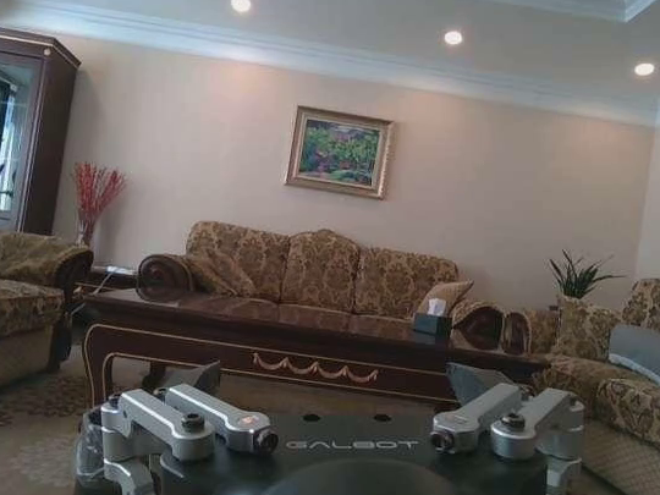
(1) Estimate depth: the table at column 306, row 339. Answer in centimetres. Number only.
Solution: 169
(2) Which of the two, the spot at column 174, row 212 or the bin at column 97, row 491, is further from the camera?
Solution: spot at column 174, row 212
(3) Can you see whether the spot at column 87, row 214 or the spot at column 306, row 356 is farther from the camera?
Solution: spot at column 87, row 214
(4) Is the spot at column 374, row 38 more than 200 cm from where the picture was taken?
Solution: Yep.
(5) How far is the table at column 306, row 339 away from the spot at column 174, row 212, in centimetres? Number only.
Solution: 246
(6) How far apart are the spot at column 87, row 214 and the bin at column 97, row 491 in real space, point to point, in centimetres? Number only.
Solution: 289
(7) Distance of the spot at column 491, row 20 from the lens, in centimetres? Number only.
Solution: 324
